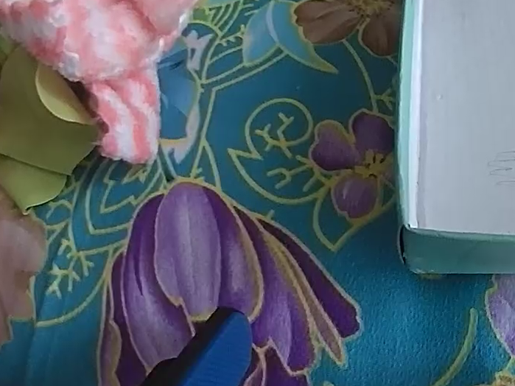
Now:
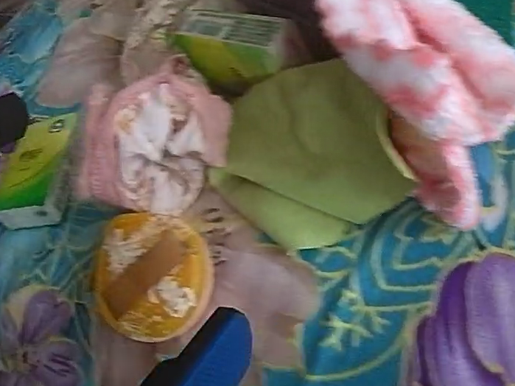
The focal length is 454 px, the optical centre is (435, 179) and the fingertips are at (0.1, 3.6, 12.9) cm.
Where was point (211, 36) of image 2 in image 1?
out of view
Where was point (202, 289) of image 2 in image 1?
out of view
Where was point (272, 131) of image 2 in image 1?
[18, 106]
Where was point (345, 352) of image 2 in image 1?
[62, 297]
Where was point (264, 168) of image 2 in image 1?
[9, 140]
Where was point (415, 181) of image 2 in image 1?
[87, 124]
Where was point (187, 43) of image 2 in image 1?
out of view
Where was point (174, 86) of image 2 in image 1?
out of view
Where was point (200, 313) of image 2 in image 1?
out of view
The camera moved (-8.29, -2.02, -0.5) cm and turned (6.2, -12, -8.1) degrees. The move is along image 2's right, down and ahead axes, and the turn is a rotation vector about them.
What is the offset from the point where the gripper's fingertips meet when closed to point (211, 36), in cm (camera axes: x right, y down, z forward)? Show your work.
In image 1: out of view, so can't triangulate
Depth by eye ≈ 17.6 cm
Right of the camera ≈ -9.9 cm
Down from the camera ≈ -6.3 cm
From the fingertips = (right, down, depth) - fingertips = (-9.9, -6.3, 17.6) - (0.1, 3.6, 12.9) = (-10.0, -9.9, 4.7) cm
Between the fingers? no
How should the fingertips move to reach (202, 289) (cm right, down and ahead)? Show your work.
In image 1: out of view, so can't triangulate
Depth by eye ≈ 14.6 cm
Right of the camera ≈ -8.5 cm
Down from the camera ≈ 4.0 cm
From the fingertips = (right, down, depth) - fingertips = (-8.5, 4.0, 14.6) - (0.1, 3.6, 12.9) = (-8.6, 0.4, 1.7) cm
Between the fingers? no
